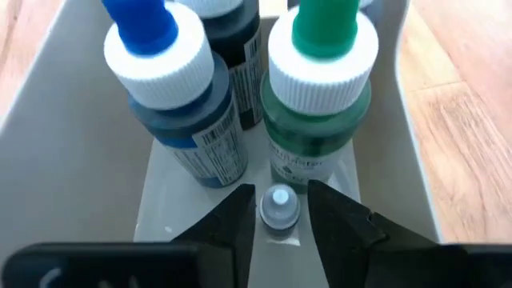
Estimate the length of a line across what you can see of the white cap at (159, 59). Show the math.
True size ~ 2.5 cm
Opposite edges: (118, 77), (206, 40)
Size in the image = sqrt((206 - 118)**2 + (77 - 40)**2) = 95 px
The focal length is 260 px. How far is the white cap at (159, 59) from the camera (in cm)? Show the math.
Distance = focal length * true size / size in the image = 260 * 2.5 / 95 = 6.8 cm
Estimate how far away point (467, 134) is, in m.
0.155
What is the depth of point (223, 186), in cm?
14.6
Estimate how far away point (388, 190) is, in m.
0.109
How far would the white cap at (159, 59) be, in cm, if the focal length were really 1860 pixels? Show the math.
Distance = focal length * true size / size in the image = 1860 * 2.5 / 95 = 48.9 cm
